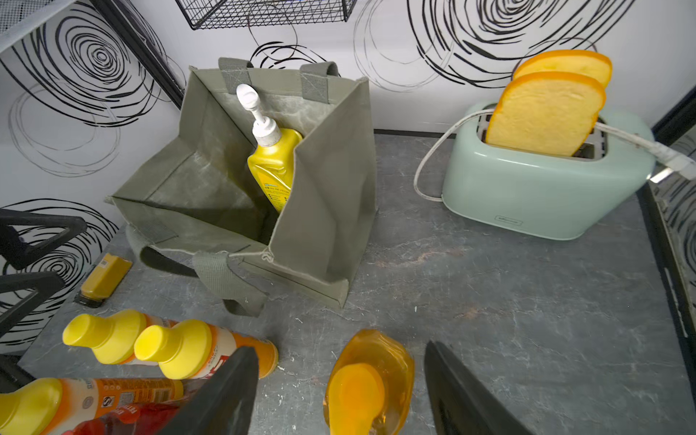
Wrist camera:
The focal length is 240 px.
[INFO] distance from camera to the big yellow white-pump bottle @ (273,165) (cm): 34.6
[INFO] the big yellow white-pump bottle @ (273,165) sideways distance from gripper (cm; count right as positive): -9.9
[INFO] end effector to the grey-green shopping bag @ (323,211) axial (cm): 21.5
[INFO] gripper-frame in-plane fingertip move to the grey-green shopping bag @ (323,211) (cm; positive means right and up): -2.4, -4.4
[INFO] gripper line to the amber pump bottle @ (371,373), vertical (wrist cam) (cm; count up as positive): -6.9
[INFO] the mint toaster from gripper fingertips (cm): 38.8
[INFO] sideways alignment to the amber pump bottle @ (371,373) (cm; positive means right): +1.9
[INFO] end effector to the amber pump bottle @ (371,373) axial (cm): 3.7
